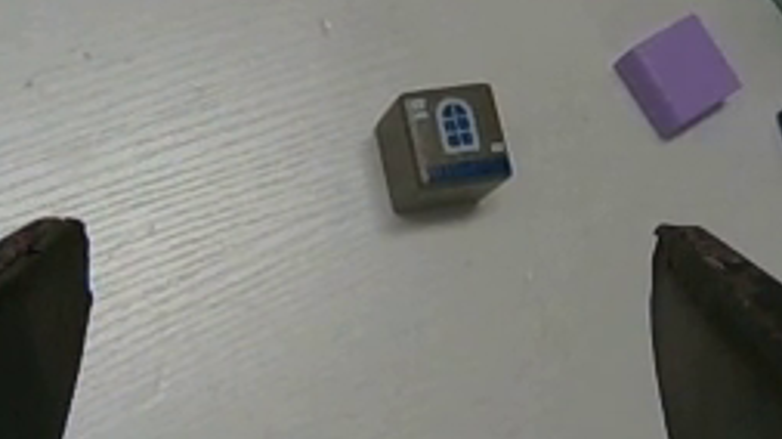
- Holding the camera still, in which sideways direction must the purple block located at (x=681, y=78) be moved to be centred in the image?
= left
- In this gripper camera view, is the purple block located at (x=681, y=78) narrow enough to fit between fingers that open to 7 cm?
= yep
